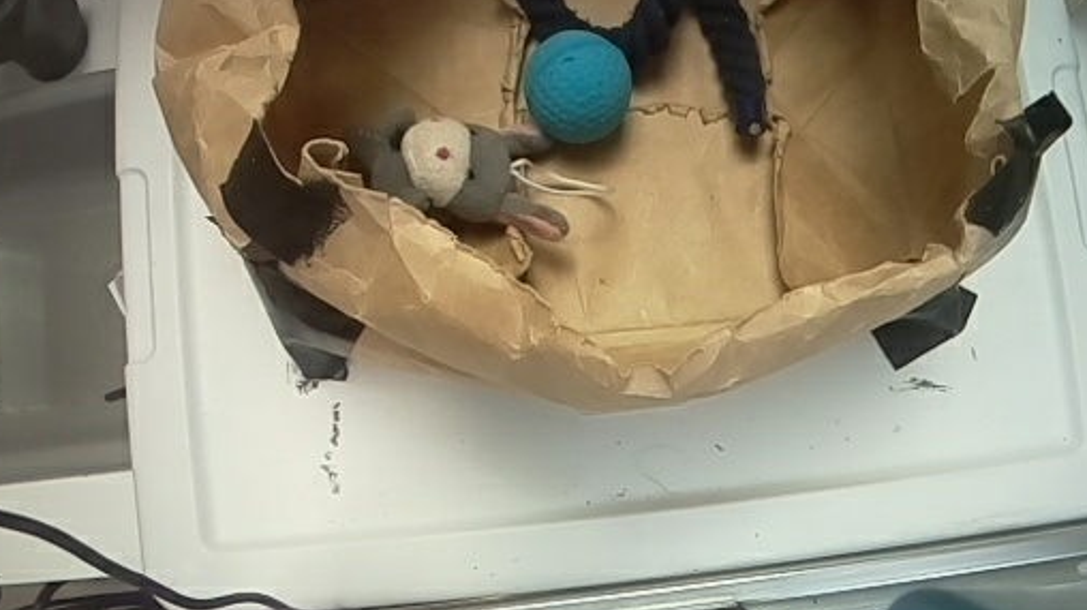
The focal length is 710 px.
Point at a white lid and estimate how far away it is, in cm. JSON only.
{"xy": [640, 465], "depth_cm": 28.0}
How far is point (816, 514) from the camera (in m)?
0.276
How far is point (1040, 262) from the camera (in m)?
0.281
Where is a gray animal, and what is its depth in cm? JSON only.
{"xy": [458, 165], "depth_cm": 25.0}
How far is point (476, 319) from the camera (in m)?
0.166
